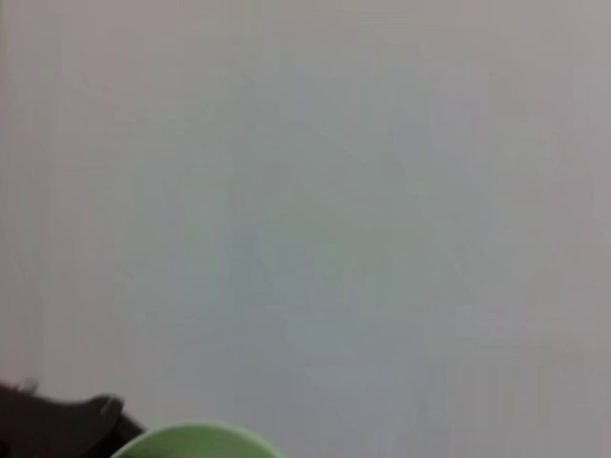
lens-to-point column 317, row 213 distance:
61 centimeters.
point column 389, row 332 camera depth:
55 centimeters.
estimated depth of point column 593, row 322:
47 centimeters.
distance from camera to point column 450, row 396:
52 centimeters.
distance from camera to point column 583, row 387:
47 centimeters.
